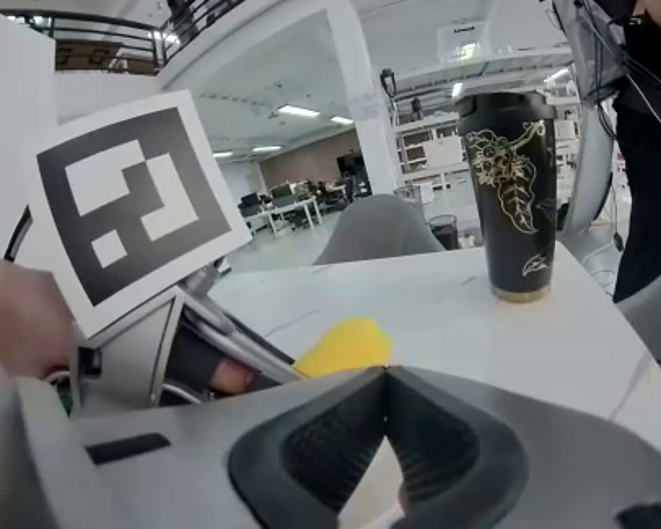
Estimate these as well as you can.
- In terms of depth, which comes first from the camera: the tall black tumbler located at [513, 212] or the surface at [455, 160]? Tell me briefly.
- Closer: the tall black tumbler located at [513, 212]
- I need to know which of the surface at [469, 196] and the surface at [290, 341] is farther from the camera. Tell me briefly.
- I think the surface at [469, 196].
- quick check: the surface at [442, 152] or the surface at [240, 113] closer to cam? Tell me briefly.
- That would be the surface at [442, 152].
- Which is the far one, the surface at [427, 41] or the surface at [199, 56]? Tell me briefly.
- The surface at [427, 41], it's more distant.
